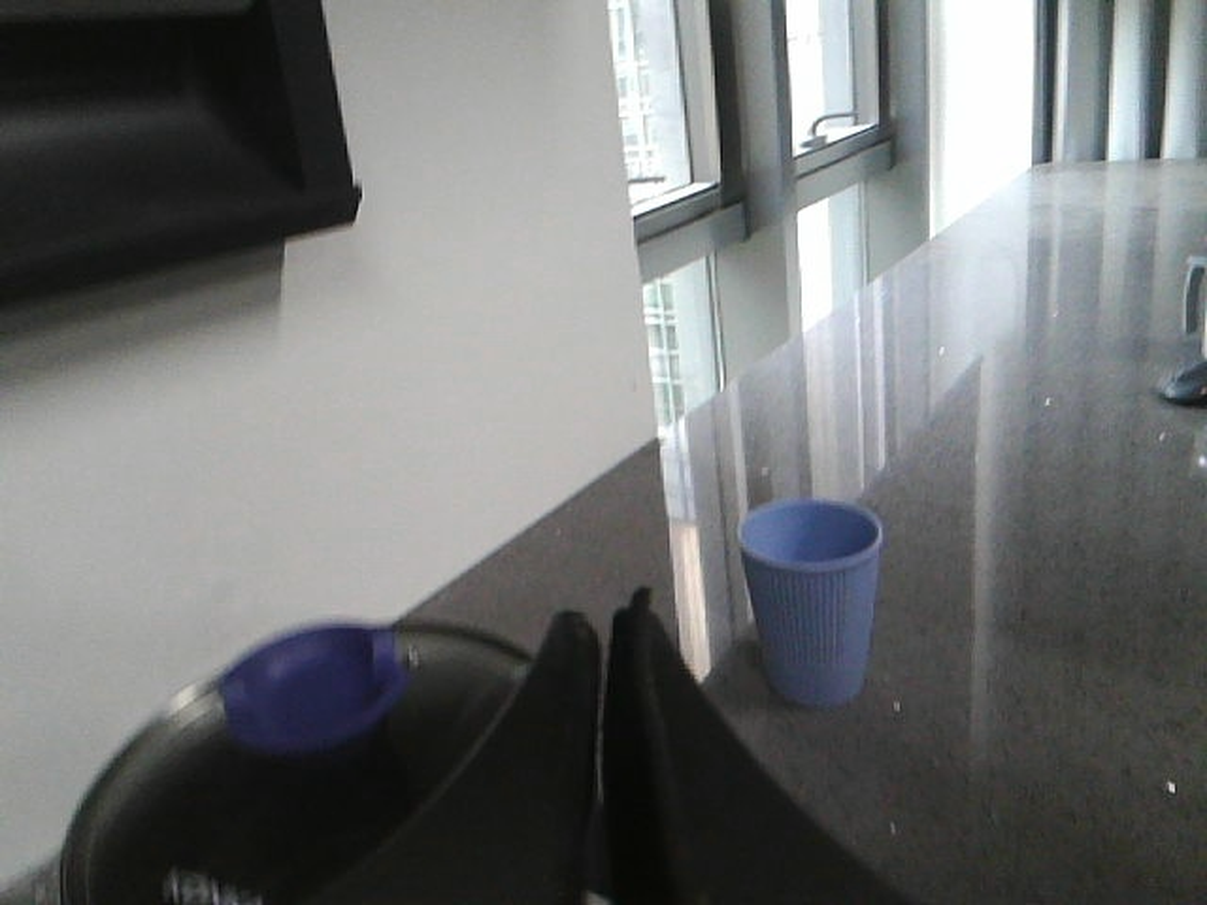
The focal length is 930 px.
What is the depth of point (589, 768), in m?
0.075
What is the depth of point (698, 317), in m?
1.946
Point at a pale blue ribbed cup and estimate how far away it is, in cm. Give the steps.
Location: (802, 589)
Opposite edges: (810, 498), (810, 706)
Span in the image = 706 - 498 = 208 px
True span ≈ 12.1 cm
Depth = focal length · true span / span in the image = 930 · 12.1 / 208 = 54.1 cm
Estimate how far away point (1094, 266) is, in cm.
139.2
